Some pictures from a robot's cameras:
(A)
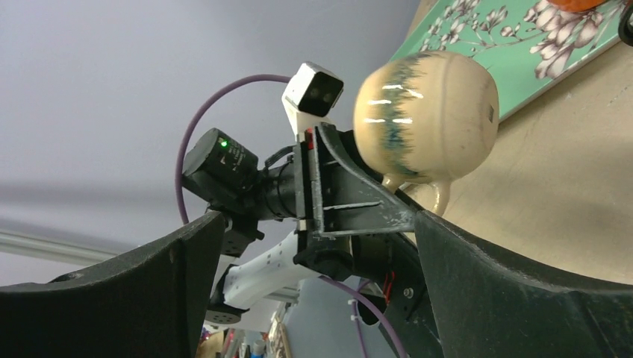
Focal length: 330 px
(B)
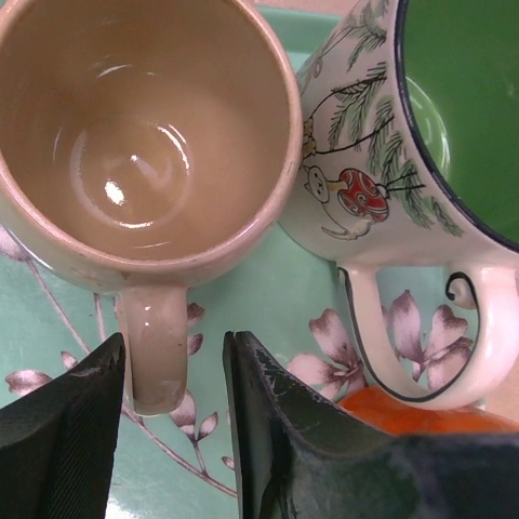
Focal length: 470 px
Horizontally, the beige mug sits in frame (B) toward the left.
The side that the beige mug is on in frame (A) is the right.
